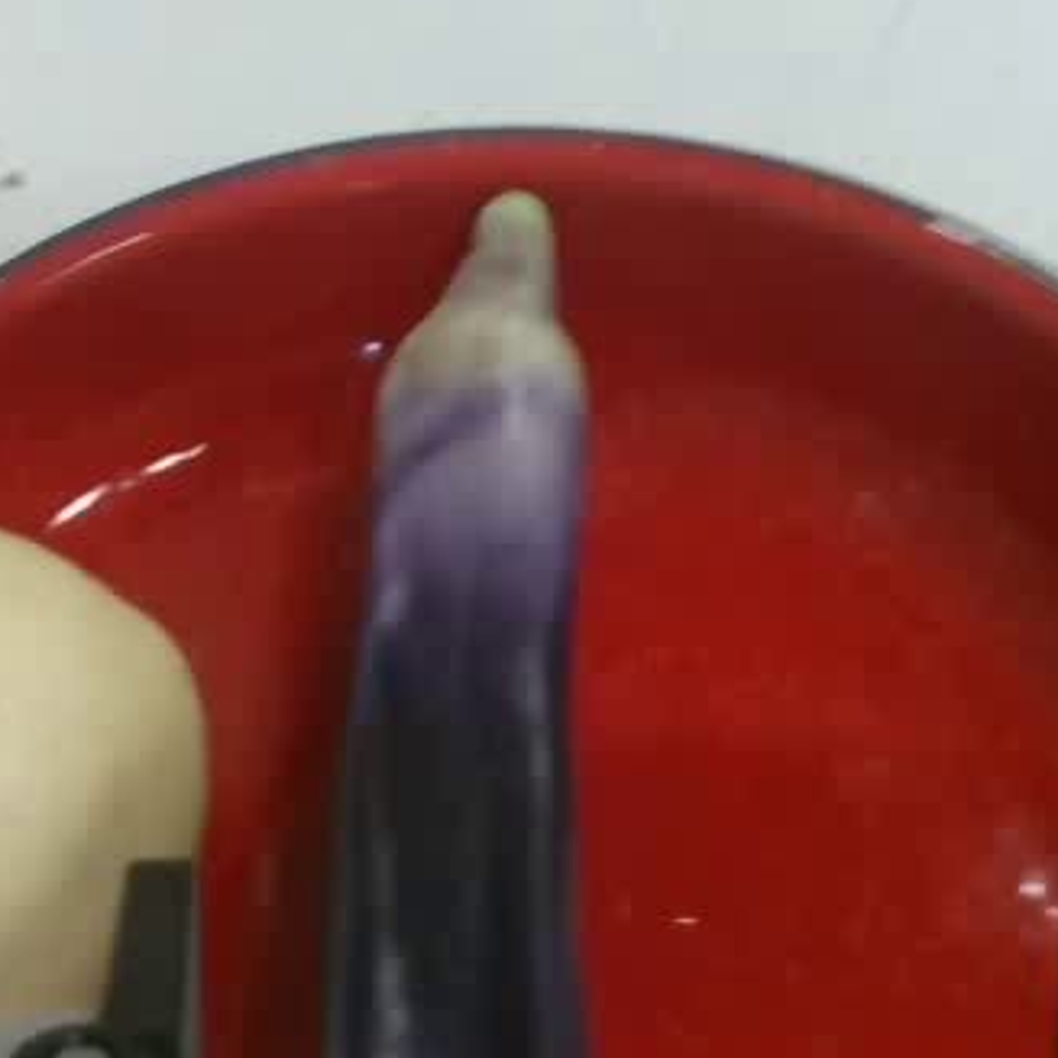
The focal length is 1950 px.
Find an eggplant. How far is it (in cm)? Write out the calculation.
Position in the image: (464, 703)
Edges: (351, 716), (567, 712)
Apparent size = √((567 - 351)² + (716 - 712)²) = 216 px
True size ≈ 2.7 cm
Distance from the camera = focal length · true size / apparent size = 1950 · 2.7 / 216 = 24.4 cm
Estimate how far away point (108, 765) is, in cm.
23.3
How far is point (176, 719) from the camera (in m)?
0.248
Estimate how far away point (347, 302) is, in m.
0.293
